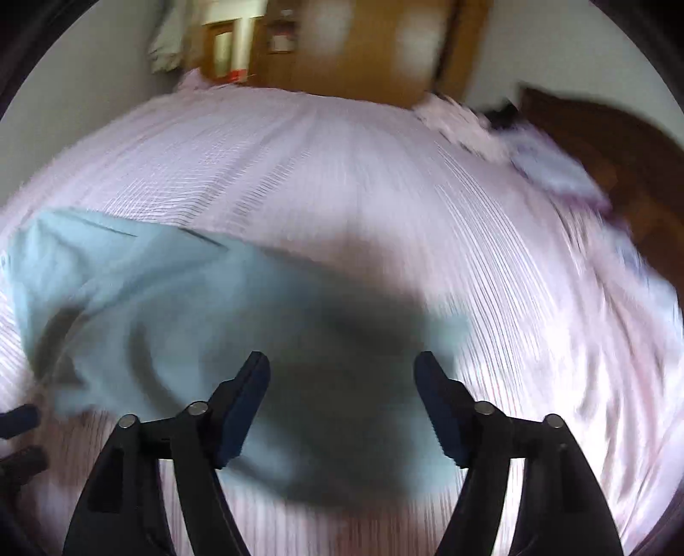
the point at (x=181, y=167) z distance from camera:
10.7 in
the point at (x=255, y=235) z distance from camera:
8.1 in
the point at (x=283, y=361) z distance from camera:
5.7 in
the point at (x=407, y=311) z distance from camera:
7.2 in
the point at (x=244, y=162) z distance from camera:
11.6 in
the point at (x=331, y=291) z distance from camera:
7.1 in
